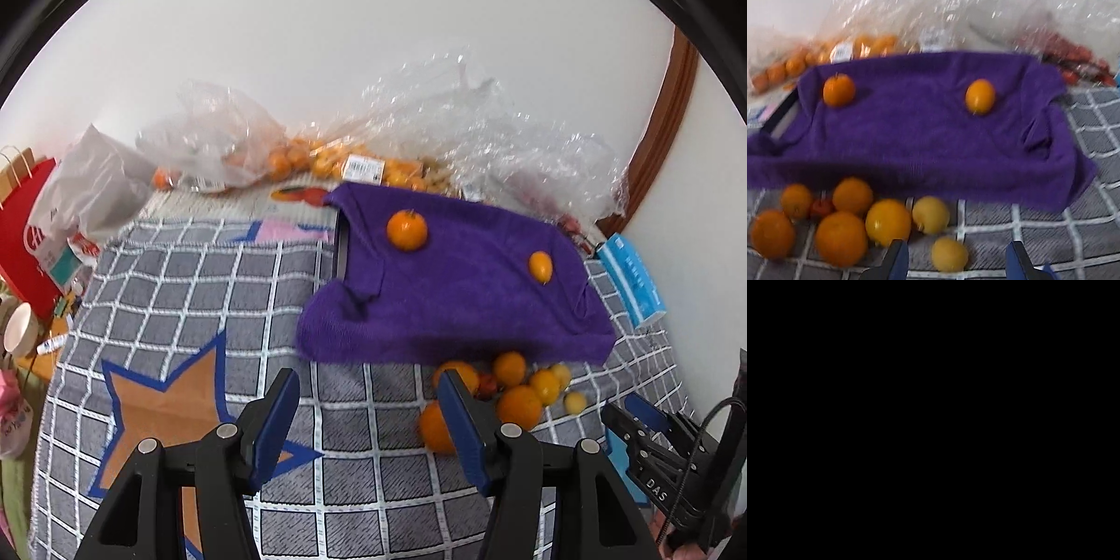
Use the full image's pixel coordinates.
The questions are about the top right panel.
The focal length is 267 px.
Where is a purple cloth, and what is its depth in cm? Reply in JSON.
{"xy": [907, 128], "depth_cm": 27.0}
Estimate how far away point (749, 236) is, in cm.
19.2
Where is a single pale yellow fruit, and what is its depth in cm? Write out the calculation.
Location: (949, 254)
Endpoints: (931, 253), (968, 256)
Size in pixels = sqrt((968 - 931)^2 + (256 - 253)^2) = 37 px
Physical size ≈ 2.5 cm
Depth = focal length * physical size / size in pixels = 267 * 2.5 / 37 = 18.0 cm
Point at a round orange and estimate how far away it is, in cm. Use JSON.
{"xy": [838, 91], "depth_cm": 28.9}
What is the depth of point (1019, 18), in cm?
30.6
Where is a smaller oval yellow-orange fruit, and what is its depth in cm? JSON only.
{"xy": [980, 96], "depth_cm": 26.3}
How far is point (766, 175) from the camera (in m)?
0.218
